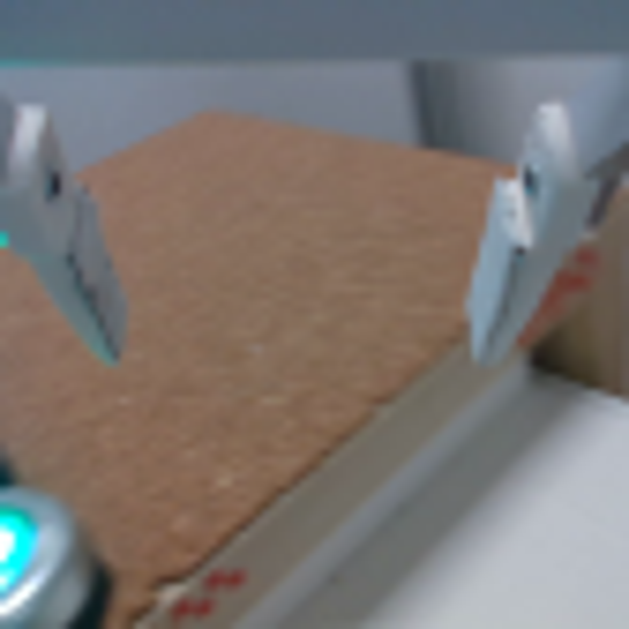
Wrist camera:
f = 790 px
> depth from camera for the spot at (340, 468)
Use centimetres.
Roughly 33.1 cm from the viewpoint.
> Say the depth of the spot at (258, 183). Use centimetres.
I'd say 55.3 cm.
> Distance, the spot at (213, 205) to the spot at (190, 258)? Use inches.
Roughly 2.7 in in a straight line.
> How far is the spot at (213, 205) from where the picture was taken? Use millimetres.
Somewhere near 538 mm.
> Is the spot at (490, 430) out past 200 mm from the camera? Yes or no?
Yes
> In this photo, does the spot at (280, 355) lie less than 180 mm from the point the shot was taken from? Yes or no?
No
